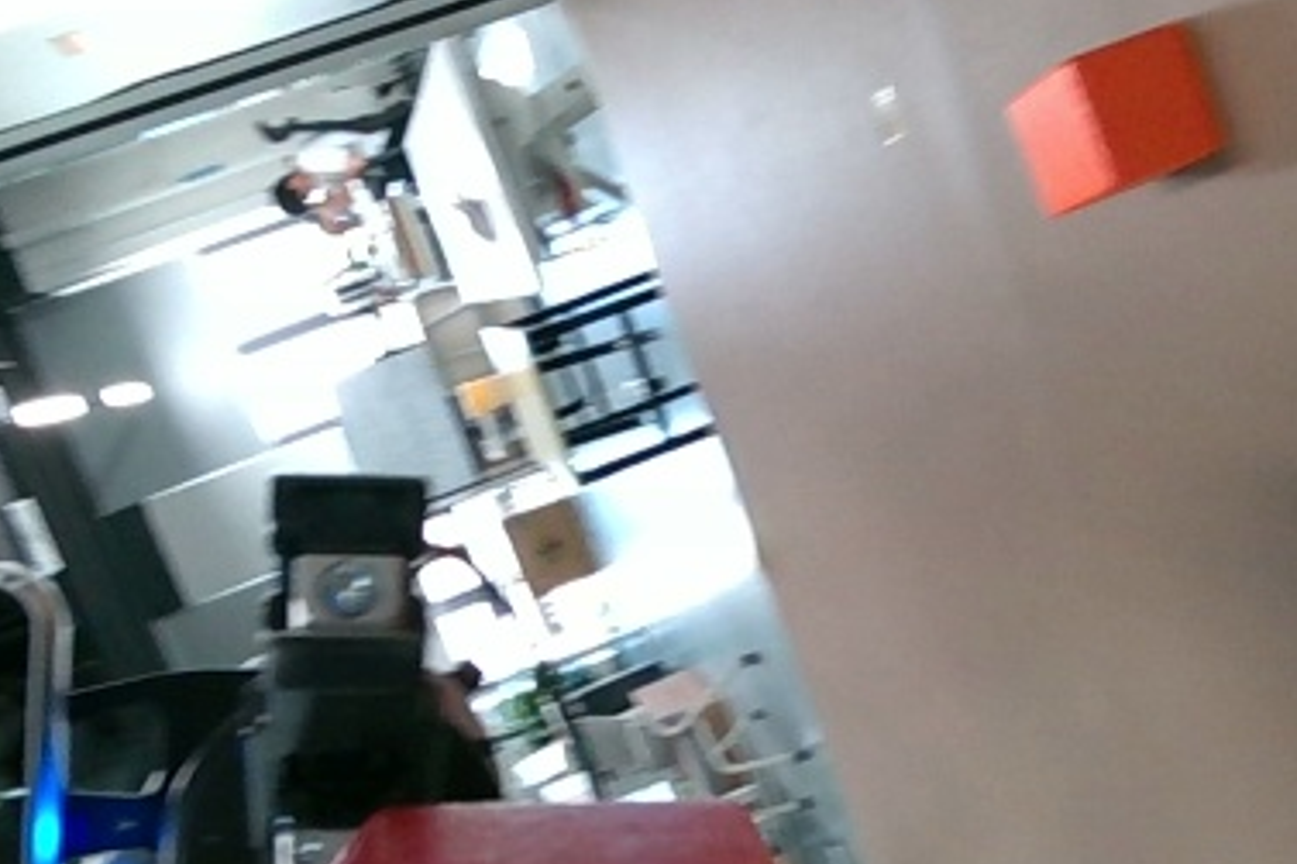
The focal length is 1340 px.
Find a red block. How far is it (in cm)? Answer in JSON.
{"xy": [1112, 118], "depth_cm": 47.8}
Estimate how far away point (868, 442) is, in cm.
98.2
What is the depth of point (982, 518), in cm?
83.2
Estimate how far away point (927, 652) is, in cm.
104.1
